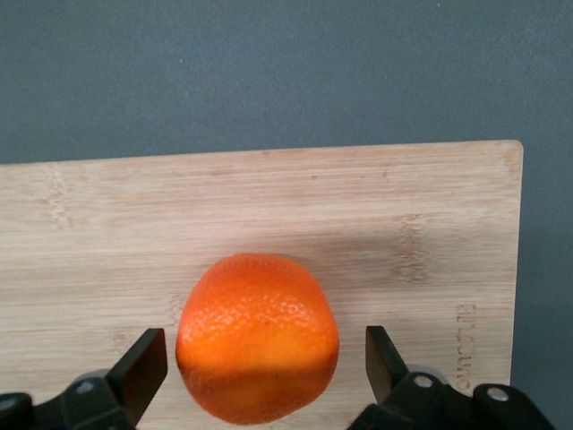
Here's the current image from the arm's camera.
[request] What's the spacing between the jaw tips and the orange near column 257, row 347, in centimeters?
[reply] Approximately 4.3 centimeters.
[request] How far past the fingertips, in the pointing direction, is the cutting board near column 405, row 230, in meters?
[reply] Approximately 0.019 meters.
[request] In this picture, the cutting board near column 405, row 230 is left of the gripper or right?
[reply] Right.
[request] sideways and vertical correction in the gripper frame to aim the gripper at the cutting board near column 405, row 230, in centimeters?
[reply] Right by 7.0 centimeters / up by 5.5 centimeters.
